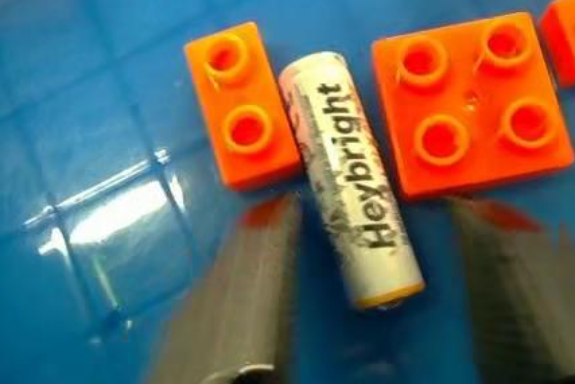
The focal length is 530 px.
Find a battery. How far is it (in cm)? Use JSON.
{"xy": [356, 200], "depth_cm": 9.9}
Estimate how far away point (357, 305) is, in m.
0.096
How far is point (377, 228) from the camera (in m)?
0.097
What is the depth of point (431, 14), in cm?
12.1
